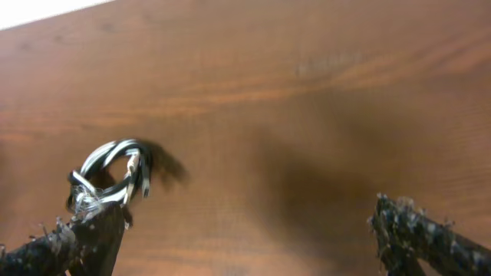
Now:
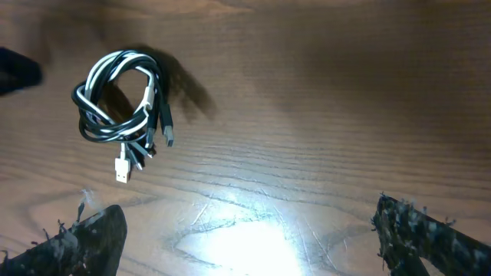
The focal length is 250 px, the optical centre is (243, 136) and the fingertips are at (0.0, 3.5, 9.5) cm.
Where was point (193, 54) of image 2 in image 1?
[175, 142]
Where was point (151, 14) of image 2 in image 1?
[145, 119]
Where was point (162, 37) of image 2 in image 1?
[152, 132]
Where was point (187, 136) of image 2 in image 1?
[165, 205]
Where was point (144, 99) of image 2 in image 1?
[129, 162]
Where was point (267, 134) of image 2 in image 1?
[234, 193]
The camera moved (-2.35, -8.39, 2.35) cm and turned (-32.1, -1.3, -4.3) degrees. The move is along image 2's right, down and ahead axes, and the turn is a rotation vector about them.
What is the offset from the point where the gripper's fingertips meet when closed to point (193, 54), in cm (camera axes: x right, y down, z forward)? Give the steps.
Same point in image 1: (175, 142)
Lens distortion: small
Without the rotation = (175, 142) rotated by (32.1, 1.3, 4.3) degrees = (176, -18)
Disparity in y = -18 - 54 = -72 px
Pixels from centre = -18 - 136 = -154 px
Depth = (focal length × move down - pixels from centre × move ahead) / disparity = (250 × (-8.39) - (-154) × 2.35) / (-72) = (-2097.5 - (-361.9)) / (-72) = -1735.6 / (-72) = 24.1 cm
Right of the camera = (x - centre x) × depth / focal length = (193 - 243) × 24.1 / 250 = -4.8 cm
Down from the camera = (y - centre y) × depth / focal length = (54 - 136) × 24.1 / 250 = -7.9 cm
Offset = (right, down, depth) - fingertips = (-4.8, -7.9, 24.1) - (0.0, 3.5, 9.5) = (-4.8, -11.4, 14.6) cm
Between the fingers? no
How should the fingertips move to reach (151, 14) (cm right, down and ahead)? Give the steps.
Same point in image 1: (145, 119)
Lens distortion: small
Without the rotation = (145, 119) rotated by (32.1, 1.3, 4.3) degrees = (137, -54)
Disparity in y = -54 - 14 = -68 px
Pixels from centre = -54 - 136 = -190 px
Depth = (focal length × move down - pixels from centre × move ahead) / disparity = (250 × (-8.39) - (-190) × 2.35) / (-68) = (-2097.5 - (-446.5)) / (-68) = -1651 / (-68) = 24.3 cm
Right of the camera ≈ -9.0 cm
Down from the camera ≈ -12.0 cm
Offset = (right, down, depth) - fingertips = (-9.0, -12.0, 24.3) - (0.0, 3.5, 9.5) = (-9.0, -15.5, 14.8) cm
Between the fingers? no
